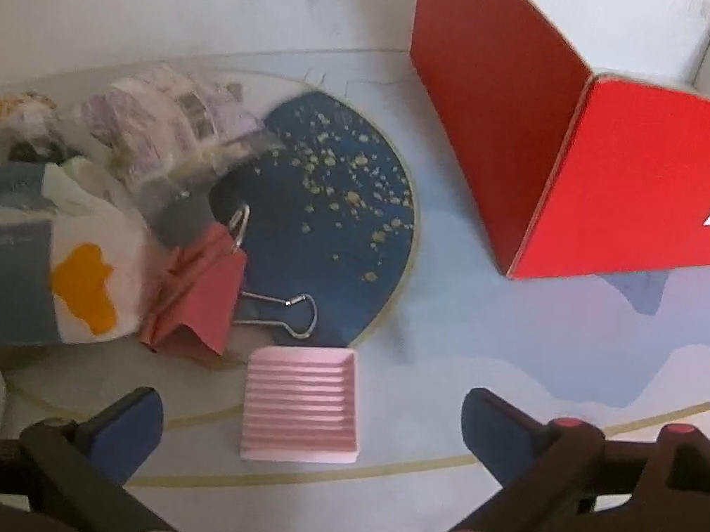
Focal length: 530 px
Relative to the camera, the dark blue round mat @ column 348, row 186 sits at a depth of 26.0 centimetres.
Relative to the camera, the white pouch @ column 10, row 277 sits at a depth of 16.5 centimetres.
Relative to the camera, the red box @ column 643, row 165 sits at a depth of 16.7 centimetres.
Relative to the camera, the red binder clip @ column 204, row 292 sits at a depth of 19.4 centimetres.
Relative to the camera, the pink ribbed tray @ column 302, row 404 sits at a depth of 18.7 centimetres.
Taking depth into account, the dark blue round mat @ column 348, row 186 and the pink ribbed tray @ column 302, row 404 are 11.9 centimetres apart.
